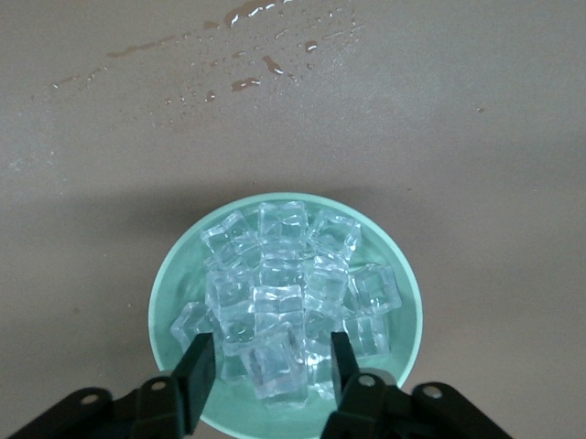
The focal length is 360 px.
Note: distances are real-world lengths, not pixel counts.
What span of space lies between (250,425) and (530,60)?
0.849 ft

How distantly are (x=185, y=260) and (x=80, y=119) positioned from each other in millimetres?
112

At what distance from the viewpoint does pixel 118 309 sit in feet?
0.75

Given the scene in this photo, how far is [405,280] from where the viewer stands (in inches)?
6.79

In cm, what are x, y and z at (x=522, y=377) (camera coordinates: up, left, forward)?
(-10.8, -15.7, 24.1)

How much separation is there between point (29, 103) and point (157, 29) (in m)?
0.09

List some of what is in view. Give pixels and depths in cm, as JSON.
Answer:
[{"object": "bowl", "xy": [410, 275], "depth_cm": 17.1}, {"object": "ice", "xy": [285, 275], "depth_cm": 18.4}]

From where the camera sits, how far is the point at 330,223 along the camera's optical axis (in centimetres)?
17.6

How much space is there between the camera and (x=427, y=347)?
0.24 metres

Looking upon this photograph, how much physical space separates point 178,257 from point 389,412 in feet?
0.37

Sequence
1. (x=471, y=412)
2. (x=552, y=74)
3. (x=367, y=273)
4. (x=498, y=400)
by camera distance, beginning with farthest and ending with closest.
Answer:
1. (x=498, y=400)
2. (x=552, y=74)
3. (x=367, y=273)
4. (x=471, y=412)

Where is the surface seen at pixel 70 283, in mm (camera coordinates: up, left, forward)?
(-40, 143, 224)

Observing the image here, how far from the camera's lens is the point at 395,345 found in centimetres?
18.2

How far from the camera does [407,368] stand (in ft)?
0.58

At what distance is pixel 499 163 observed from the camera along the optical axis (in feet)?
0.70

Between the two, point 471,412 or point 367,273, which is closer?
point 471,412

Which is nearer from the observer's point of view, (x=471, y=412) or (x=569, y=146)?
(x=471, y=412)

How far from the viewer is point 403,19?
198 mm
